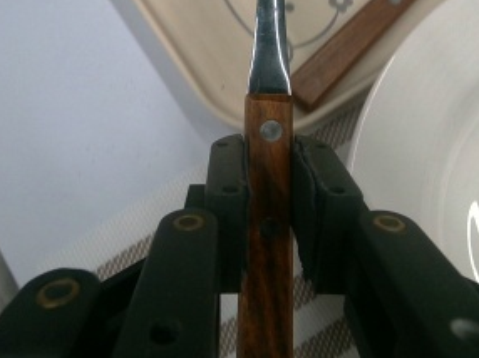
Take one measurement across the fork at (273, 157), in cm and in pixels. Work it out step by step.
Physical size ≈ 1.1 cm
Endpoints: (248, 157), (290, 157)
Size in pixels = 290 - 248 = 42 px
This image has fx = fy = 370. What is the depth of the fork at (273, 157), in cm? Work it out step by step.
Depth = focal length × physical size / size in pixels = 370 × 1.1 / 42 = 9.7 cm
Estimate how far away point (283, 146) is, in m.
0.09
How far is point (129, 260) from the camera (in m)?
0.15
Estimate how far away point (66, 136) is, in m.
0.16
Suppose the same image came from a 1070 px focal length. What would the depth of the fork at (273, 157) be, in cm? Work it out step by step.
Depth = focal length × physical size / size in pixels = 1070 × 1.1 / 42 = 28.0 cm
